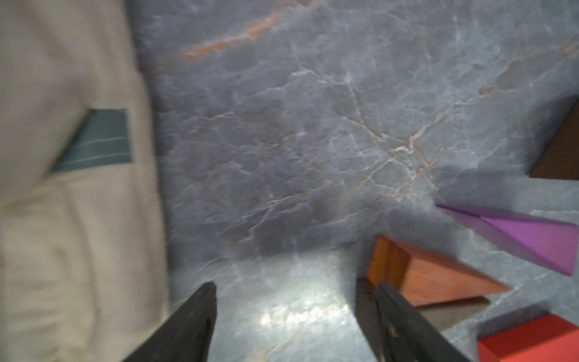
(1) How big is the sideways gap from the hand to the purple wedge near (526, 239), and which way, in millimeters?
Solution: 117 millimeters to the right
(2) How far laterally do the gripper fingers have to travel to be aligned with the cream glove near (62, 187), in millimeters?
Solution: 104 millimeters to the left
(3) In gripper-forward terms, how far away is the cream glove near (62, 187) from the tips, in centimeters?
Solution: 1.8 centimeters
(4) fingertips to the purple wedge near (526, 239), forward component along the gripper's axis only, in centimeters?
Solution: 1.5 centimeters
